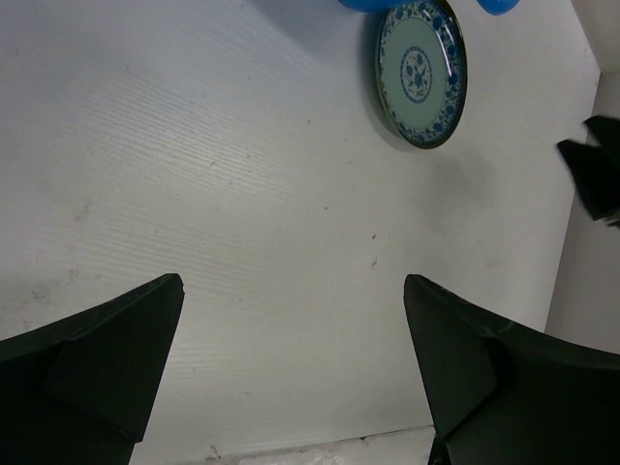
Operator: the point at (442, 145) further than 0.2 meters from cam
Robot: yes
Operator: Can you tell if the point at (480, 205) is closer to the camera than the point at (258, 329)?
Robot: no
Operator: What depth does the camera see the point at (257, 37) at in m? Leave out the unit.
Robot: 0.262
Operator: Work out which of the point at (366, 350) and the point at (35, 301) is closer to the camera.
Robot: point at (35, 301)
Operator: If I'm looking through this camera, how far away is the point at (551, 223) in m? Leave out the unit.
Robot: 0.678
